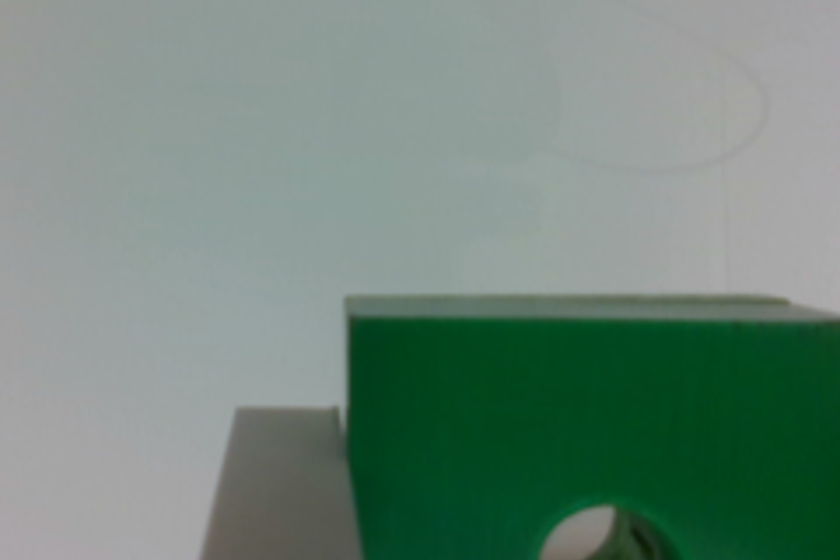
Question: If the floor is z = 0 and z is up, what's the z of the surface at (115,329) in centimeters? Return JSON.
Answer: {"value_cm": 0.0}

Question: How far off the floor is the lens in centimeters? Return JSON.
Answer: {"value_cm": 37.4}

